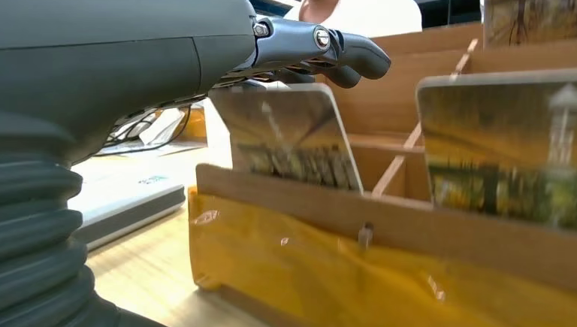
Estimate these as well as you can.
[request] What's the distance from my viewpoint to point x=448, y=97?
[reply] 70 millimetres.
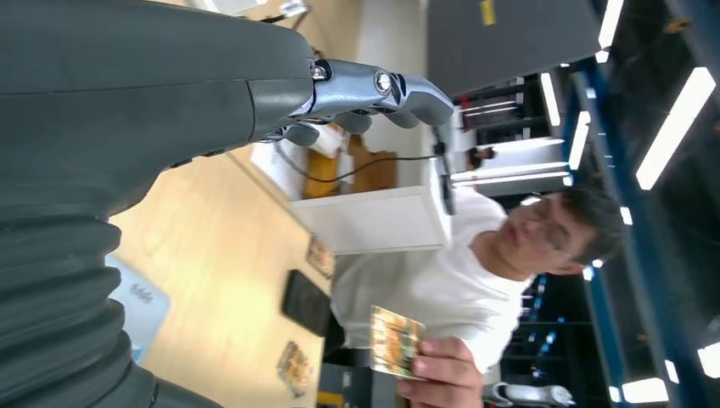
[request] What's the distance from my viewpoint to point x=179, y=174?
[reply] 414 millimetres.
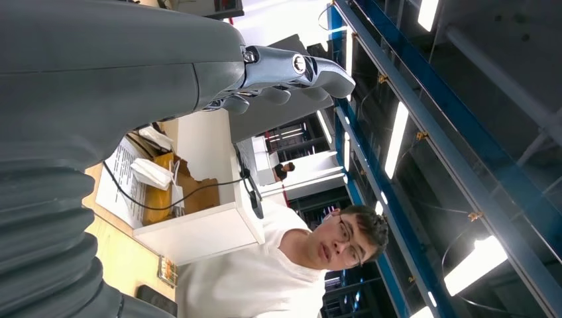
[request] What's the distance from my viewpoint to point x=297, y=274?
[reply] 862 millimetres.
